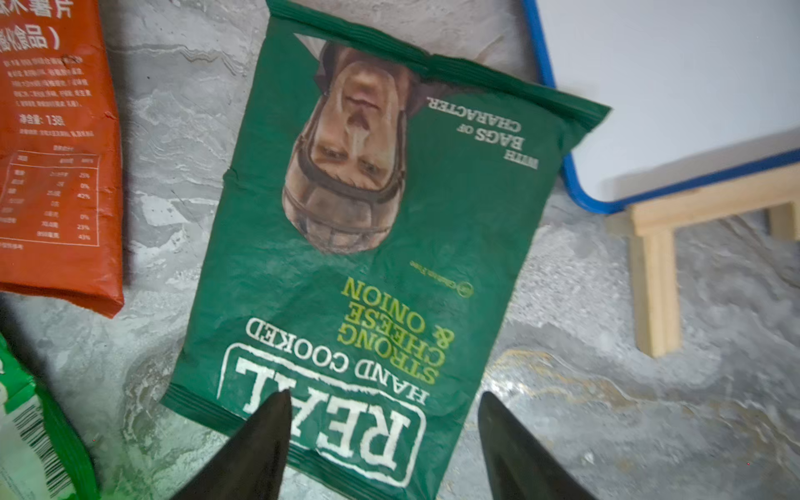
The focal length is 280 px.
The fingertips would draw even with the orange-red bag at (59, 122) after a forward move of 134 millimeters.
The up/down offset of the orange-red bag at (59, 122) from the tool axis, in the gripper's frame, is 74 millimeters up.
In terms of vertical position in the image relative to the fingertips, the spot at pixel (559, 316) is further up.
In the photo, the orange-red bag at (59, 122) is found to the left of the gripper.
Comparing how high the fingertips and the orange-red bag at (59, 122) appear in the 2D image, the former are lower.
